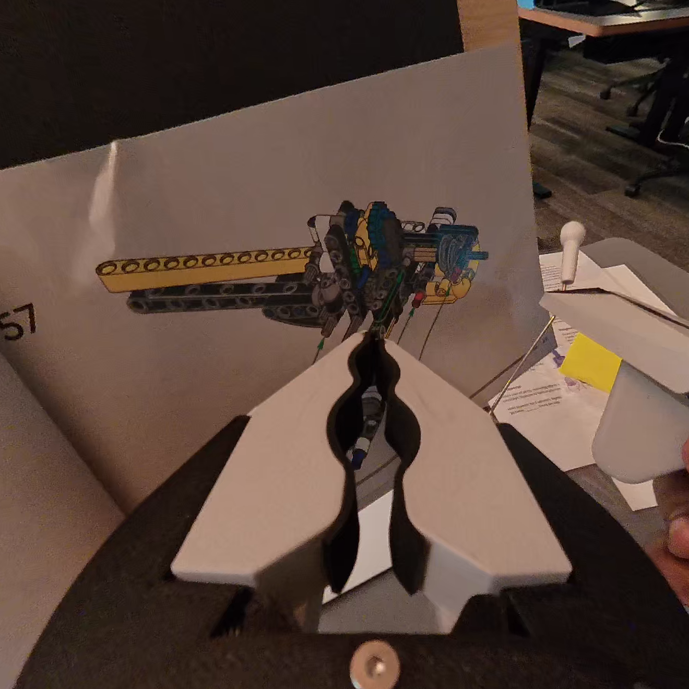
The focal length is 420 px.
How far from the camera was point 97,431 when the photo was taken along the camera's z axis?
0.365 feet

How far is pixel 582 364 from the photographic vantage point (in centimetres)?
37.9

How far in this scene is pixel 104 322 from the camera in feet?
0.35

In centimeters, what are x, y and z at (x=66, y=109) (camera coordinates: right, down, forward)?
(-6.1, -5.1, 10.5)

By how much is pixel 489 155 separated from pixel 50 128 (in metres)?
0.14

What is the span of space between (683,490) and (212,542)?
0.604 feet

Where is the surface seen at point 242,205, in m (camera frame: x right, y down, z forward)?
(-0.027, -0.036, 0.120)

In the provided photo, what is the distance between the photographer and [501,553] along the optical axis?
0.206ft

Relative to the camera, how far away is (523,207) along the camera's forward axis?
17.7cm

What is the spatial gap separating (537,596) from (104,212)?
0.12m

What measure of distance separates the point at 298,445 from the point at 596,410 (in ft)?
1.12

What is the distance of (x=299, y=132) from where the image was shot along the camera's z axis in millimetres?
125

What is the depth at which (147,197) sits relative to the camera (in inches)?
4.26

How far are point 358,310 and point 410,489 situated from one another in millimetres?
77

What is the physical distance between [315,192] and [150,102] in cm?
4.4

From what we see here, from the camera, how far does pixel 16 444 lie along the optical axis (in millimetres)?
102

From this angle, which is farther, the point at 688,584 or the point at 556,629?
the point at 688,584

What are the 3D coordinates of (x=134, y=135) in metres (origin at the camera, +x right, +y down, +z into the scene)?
(-0.049, -0.049, 0.111)

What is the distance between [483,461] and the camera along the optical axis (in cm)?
8.1

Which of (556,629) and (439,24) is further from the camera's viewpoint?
(439,24)
